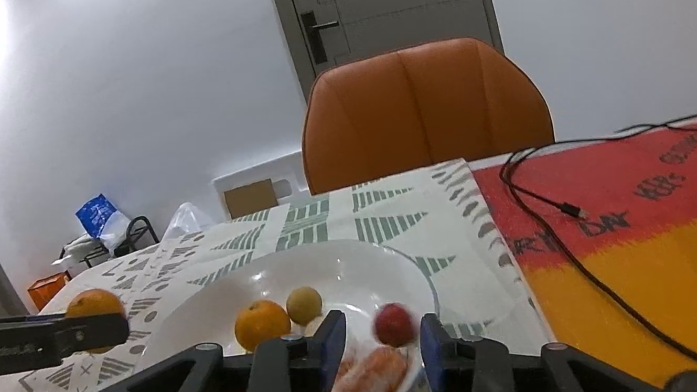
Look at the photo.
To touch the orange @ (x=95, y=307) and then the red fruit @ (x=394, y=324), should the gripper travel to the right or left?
right
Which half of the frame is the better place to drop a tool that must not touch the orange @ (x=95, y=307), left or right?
right
